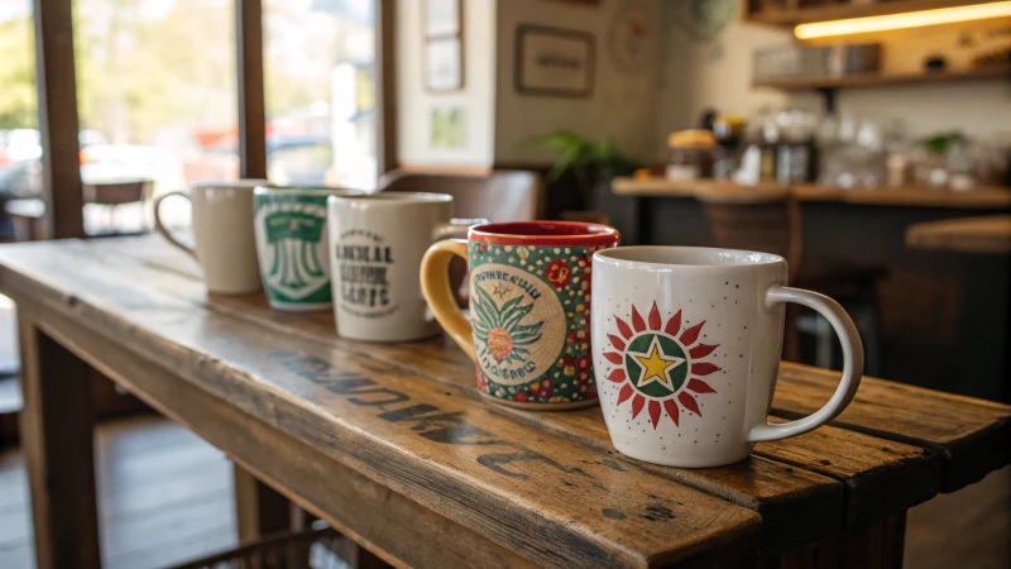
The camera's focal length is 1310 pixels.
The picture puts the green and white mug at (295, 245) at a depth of 95.2 cm.
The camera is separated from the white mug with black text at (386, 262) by 85.4 cm.
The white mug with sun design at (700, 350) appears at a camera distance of 63.2 cm.
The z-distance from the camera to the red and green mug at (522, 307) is 71.6 cm.
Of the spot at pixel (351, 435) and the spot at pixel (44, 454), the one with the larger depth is the spot at pixel (44, 454).
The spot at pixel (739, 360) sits 63.5 cm from the camera.
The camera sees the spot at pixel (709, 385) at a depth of 63.6 cm.
